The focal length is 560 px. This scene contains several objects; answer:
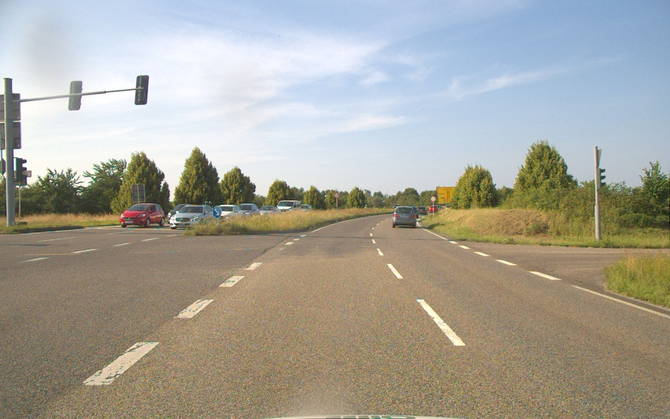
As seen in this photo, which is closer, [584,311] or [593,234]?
[584,311]

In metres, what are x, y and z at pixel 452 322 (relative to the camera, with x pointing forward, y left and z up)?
(7.65, -1.52, -1.50)

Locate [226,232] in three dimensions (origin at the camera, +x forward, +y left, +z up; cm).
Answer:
(2769, 560, -123)

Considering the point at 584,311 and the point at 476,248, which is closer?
the point at 584,311

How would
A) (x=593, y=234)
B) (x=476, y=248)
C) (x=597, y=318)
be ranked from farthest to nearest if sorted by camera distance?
(x=593, y=234) > (x=476, y=248) > (x=597, y=318)

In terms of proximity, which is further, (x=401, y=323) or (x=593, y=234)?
(x=593, y=234)

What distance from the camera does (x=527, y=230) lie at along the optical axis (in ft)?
98.1

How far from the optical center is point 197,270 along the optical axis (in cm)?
1336

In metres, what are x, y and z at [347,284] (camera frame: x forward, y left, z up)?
(11.24, -0.14, -1.49)

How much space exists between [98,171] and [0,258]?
67122 mm

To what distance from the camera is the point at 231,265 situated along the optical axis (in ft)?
47.5

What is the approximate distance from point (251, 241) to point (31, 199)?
5923cm

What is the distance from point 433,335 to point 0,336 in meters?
5.04

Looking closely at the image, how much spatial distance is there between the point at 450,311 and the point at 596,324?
1975 mm

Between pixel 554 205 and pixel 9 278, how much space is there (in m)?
27.2

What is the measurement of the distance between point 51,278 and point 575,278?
1139 centimetres

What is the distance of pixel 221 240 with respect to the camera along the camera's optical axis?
952 inches

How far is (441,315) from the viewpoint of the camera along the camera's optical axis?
8092mm

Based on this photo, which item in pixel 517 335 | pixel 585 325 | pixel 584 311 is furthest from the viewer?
pixel 584 311

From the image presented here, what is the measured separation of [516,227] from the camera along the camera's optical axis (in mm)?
30951

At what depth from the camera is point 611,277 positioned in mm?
12450

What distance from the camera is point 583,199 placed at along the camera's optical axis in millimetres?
30998

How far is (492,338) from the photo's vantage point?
665cm
